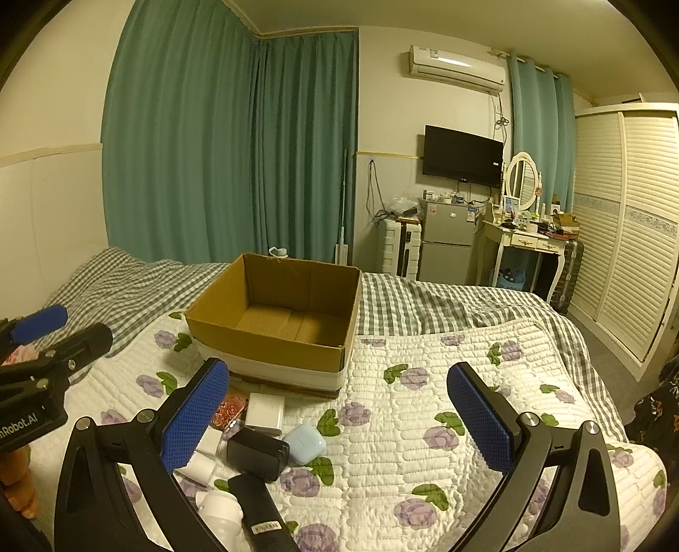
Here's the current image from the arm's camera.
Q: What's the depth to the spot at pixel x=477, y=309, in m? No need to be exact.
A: around 0.5 m
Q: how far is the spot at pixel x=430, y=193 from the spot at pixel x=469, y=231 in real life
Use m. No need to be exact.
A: around 0.4 m
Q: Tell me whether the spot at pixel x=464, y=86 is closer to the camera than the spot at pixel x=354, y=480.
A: no
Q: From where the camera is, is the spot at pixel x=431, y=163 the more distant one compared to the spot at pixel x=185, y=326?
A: yes
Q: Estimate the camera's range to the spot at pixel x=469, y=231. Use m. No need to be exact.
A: around 1.8 m
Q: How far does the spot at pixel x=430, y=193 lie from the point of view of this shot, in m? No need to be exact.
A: around 1.9 m
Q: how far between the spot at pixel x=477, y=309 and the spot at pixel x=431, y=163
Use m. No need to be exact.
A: around 1.8 m
